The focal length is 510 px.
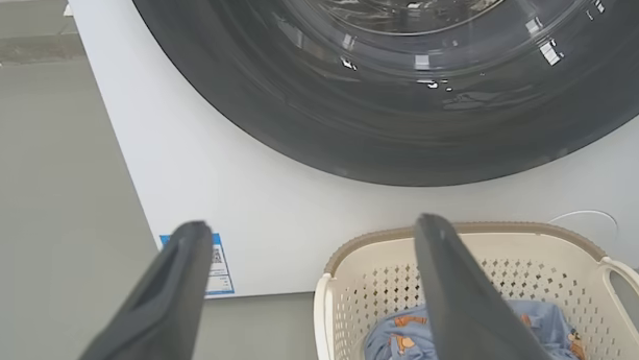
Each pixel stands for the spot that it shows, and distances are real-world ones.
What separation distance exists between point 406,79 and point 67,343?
19.77 inches

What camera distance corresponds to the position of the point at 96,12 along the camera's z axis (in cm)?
40.5

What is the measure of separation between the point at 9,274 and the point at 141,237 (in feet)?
0.581

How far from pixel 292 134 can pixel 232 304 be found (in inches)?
11.87

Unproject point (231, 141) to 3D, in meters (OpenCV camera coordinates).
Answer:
(-0.082, -0.036, 0.485)

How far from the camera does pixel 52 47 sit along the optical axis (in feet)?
3.855

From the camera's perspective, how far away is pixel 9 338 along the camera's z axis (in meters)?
0.636

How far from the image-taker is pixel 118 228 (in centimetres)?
76.4

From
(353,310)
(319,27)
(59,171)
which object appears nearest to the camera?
(319,27)

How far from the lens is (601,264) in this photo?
499mm

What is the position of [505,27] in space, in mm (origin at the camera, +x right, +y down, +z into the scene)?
(163, -134, 444)

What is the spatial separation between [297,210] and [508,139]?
22.4 centimetres

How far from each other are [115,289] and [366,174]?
1.313 ft

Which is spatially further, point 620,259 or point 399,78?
point 620,259

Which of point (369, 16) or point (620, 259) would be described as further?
point (620, 259)

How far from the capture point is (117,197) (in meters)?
0.814

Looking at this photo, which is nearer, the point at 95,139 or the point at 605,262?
the point at 605,262

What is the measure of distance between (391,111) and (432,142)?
4.7 centimetres

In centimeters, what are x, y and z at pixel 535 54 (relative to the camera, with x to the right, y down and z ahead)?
(17.9, -10.4, 42.0)

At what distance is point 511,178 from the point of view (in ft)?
1.726

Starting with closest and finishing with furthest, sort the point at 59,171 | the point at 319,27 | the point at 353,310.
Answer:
the point at 319,27, the point at 353,310, the point at 59,171

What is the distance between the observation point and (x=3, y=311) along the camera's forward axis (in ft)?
2.189

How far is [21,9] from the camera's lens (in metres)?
1.239
